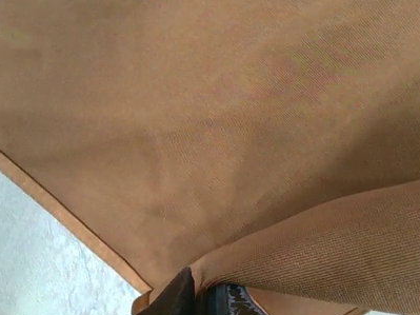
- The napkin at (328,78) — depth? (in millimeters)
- It's roughly 158 mm from the lens.
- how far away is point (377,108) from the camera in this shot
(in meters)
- Point (377,108) sits about 0.158 m away.
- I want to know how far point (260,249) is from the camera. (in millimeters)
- Its depth is about 133 mm.
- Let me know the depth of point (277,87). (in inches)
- 6.4 in or so.
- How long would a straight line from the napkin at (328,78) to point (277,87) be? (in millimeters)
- Roughly 18 mm.
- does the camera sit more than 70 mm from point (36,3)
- yes
